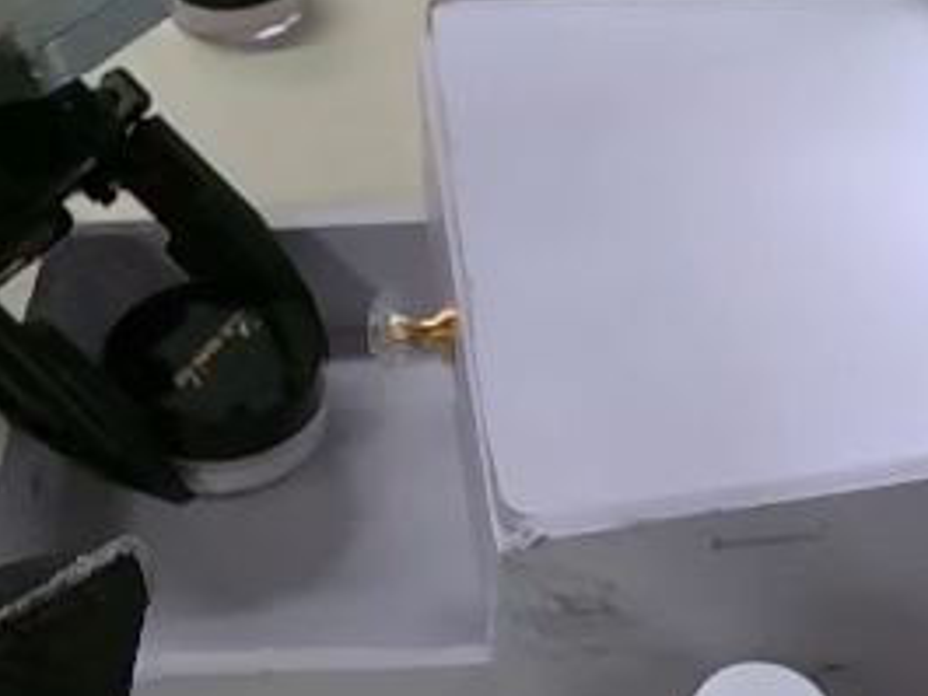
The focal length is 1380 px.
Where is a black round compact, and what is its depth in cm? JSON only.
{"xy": [236, 403], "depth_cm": 34.0}
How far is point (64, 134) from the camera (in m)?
0.313
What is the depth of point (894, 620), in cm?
25.4
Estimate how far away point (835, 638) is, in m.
0.255
